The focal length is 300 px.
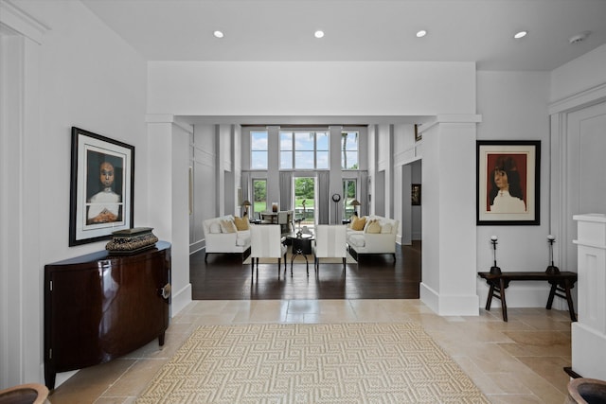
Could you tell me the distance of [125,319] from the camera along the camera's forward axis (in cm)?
221

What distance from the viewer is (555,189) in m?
3.60

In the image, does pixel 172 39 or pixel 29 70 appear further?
pixel 172 39

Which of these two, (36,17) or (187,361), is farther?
(187,361)

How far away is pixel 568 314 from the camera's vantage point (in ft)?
11.4

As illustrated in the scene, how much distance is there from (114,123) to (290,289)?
119 inches

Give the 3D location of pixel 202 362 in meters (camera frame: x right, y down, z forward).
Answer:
(-0.83, 1.32, 2.46)

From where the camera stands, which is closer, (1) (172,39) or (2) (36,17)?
(2) (36,17)

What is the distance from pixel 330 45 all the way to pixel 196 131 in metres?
5.57

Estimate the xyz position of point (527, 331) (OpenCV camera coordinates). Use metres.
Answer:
(2.28, 1.32, 3.03)

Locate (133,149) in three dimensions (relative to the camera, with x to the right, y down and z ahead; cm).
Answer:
(-174, -54, 307)

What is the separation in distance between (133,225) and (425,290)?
11.5ft

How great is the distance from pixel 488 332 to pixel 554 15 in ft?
9.75

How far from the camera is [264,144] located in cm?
1238

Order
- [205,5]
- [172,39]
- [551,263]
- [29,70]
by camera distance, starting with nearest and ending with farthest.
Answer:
[29,70] < [205,5] < [172,39] < [551,263]

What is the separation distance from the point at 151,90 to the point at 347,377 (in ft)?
11.5

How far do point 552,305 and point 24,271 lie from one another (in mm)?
5199

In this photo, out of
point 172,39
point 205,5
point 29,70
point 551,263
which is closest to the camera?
point 29,70

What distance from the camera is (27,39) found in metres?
1.88

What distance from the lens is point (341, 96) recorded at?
3439 millimetres

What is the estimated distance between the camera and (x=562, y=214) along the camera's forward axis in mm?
3553

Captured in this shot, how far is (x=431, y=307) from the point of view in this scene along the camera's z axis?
3.64 m

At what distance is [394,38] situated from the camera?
294 cm
